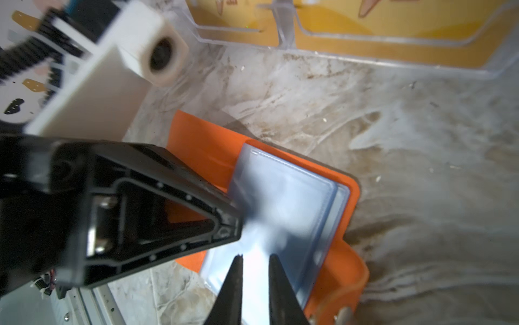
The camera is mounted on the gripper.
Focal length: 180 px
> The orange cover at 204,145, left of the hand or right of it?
left
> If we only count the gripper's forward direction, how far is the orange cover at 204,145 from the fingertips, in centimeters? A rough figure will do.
7
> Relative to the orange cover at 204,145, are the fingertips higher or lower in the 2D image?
lower
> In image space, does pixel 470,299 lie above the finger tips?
no
